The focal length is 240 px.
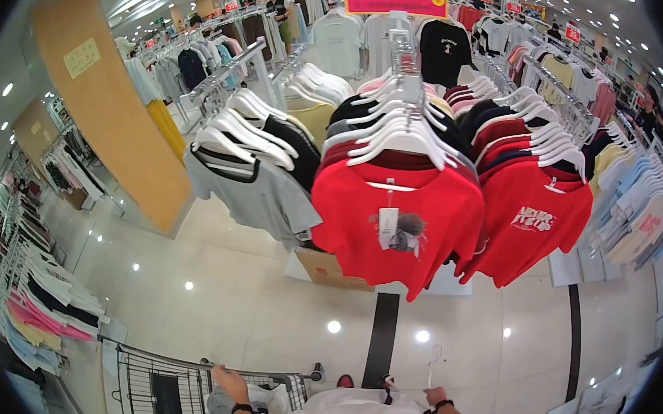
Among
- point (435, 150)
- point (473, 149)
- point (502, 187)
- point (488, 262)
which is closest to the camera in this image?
point (435, 150)

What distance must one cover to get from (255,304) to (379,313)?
79.6cm

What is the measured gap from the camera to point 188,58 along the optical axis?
1.724m

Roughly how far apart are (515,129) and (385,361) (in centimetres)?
133.4

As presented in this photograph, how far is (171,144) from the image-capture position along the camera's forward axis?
1810 millimetres

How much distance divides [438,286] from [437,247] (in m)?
0.914

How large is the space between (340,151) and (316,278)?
3.141 ft

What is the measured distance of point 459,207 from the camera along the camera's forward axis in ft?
1.544

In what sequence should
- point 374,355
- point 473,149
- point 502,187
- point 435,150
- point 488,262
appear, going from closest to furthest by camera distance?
point 435,150 < point 502,187 < point 473,149 < point 488,262 < point 374,355

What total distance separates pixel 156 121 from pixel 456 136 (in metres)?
2.139

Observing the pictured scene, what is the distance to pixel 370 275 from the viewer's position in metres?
0.844

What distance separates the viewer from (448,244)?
1.806ft

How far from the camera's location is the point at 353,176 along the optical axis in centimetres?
50.7

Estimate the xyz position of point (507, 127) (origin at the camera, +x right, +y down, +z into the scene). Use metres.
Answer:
(0.491, -0.212, 0.507)

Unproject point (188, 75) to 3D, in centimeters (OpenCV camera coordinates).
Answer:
(-151.2, -137.9, 193.2)

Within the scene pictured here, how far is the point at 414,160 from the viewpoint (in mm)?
495

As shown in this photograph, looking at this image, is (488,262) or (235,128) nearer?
(235,128)

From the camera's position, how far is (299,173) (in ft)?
2.072

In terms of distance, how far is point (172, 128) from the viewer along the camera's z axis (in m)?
1.688

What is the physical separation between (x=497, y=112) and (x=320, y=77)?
75.5 centimetres

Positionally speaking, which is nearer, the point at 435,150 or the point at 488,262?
the point at 435,150

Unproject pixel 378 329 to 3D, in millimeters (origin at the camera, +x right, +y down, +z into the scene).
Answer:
(281, 735, 1295)

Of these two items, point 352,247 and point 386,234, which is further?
point 352,247
